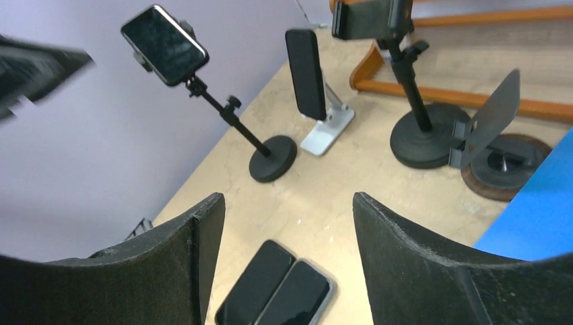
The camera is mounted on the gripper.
Check whether the black phone located at (299, 301) sits less than 20 inches away from the jaw tips. Reply YES or NO.

YES

